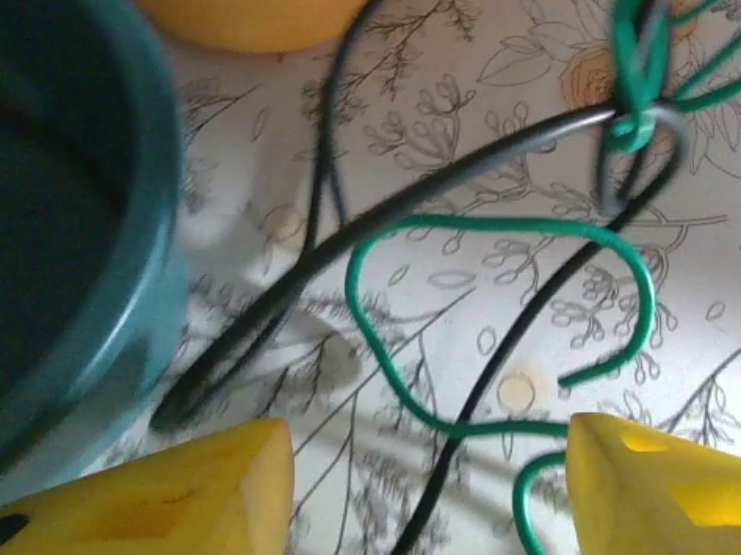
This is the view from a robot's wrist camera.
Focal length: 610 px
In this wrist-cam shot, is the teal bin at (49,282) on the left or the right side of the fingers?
left
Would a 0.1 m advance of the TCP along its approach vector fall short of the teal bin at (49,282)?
no
